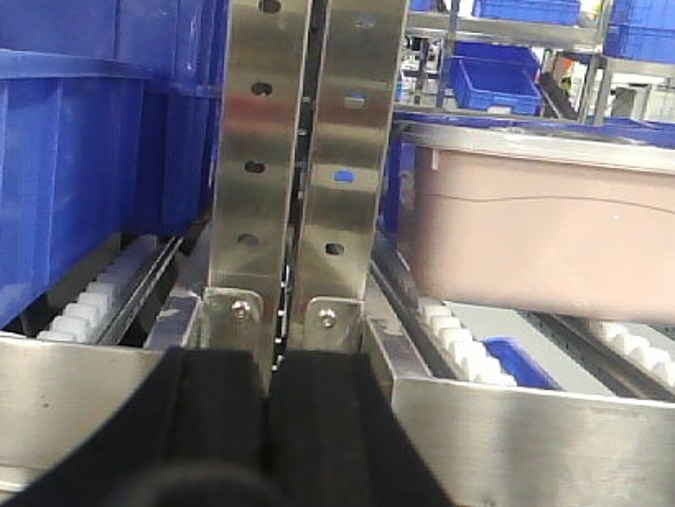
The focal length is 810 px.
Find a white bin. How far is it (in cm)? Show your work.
Position in the image: (588, 227)
Opposite edges: (583, 315), (602, 141)
Span in pixels = sqrt((602 - 583)^2 + (315 - 141)^2) = 175 px
Physical span ≈ 15.1 cm
Depth = focal length * physical span / span in pixels = 810 * 15.1 / 175 = 69.9 cm
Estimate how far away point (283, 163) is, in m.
0.50
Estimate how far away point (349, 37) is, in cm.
48.1
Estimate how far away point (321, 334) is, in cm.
53.8
